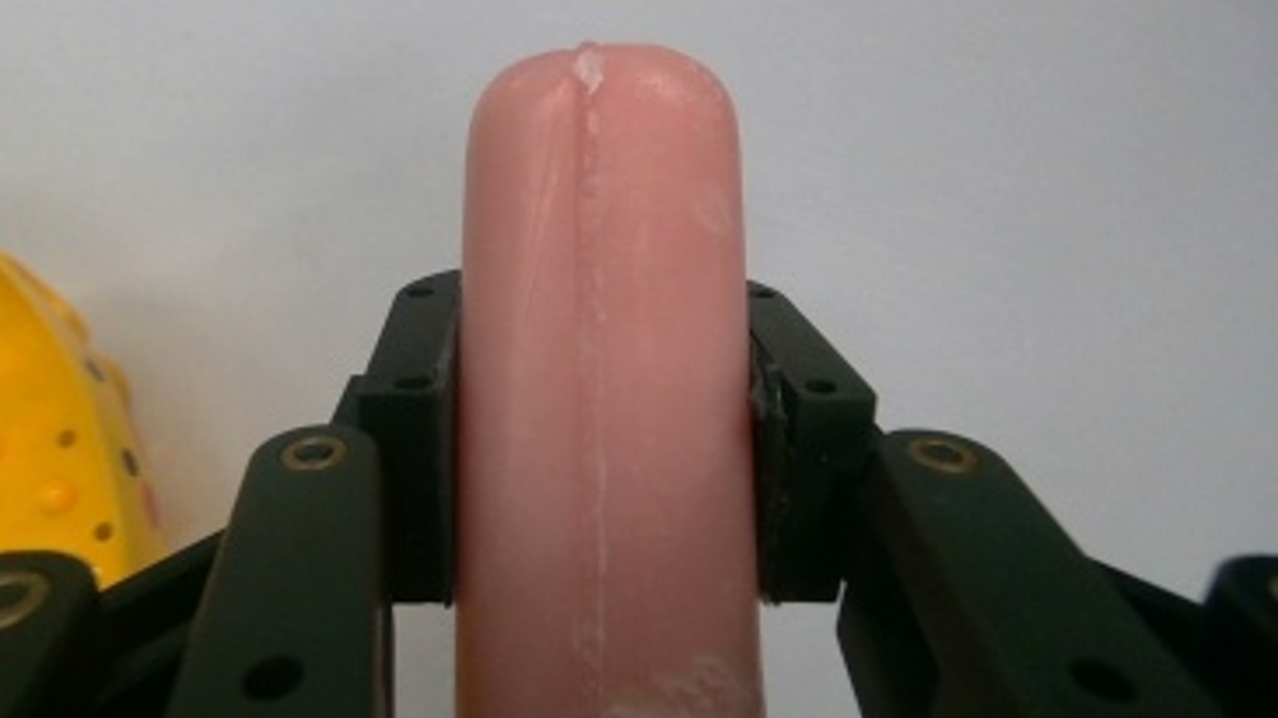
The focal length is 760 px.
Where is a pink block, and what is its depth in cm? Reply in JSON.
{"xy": [610, 684], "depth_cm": 7.6}
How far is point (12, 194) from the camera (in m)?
0.213
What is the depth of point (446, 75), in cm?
23.5
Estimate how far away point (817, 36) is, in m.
0.245
